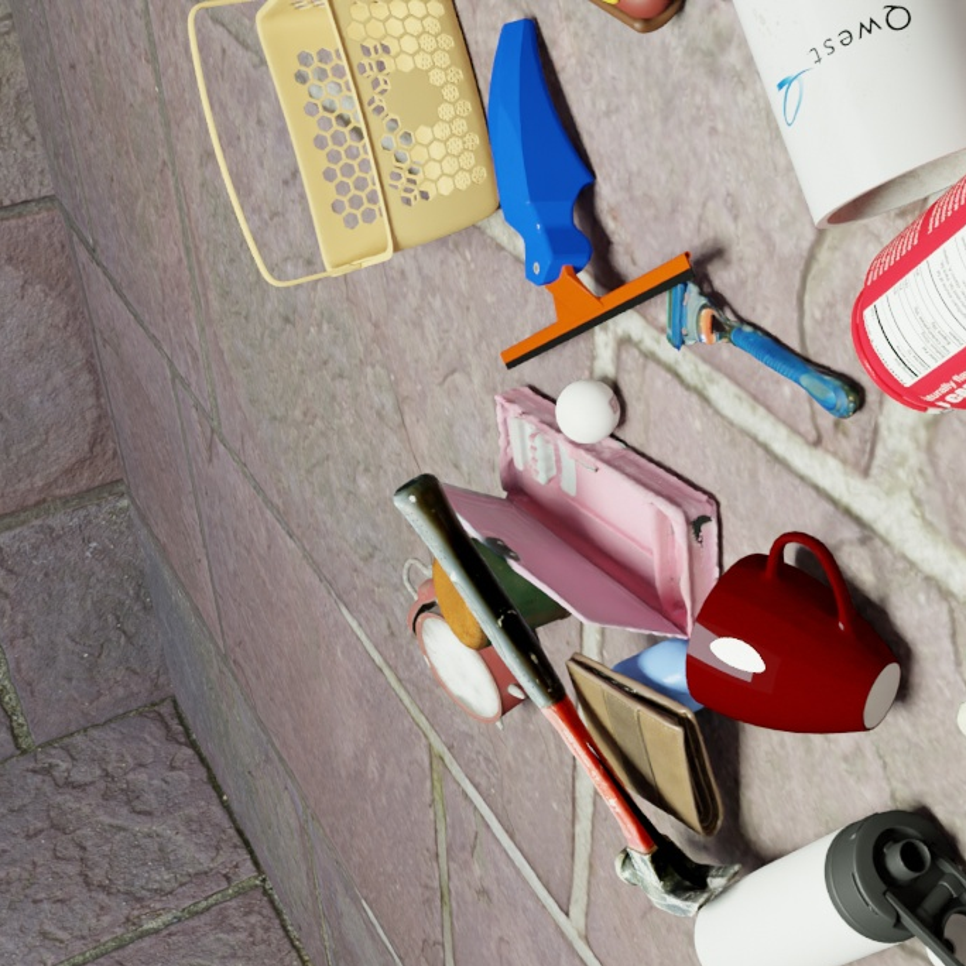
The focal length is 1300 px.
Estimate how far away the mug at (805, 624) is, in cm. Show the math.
Opposite edges: (686, 666), (900, 666)
True size ≈ 10.8 cm
Apparent size = 900 - 686 = 214 px
Depth = focal length · true size / apparent size = 1300 · 10.8 / 214 = 65.6 cm
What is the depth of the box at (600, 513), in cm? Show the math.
Opposite edges: (444, 485), (690, 631)
True size ≈ 18.4 cm
Apparent size = √((690 - 444)² + (631 - 485)²) = 286 px
Depth = focal length · true size / apparent size = 1300 · 18.4 / 286 = 83.6 cm
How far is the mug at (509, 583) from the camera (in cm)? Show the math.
Opposite edges: (455, 636), (546, 594)
True size ≈ 7.7 cm
Apparent size = √((546 - 455)² + (636 - 594)²) = 100 px
Depth = focal length · true size / apparent size = 1300 · 7.7 / 100 = 100.1 cm
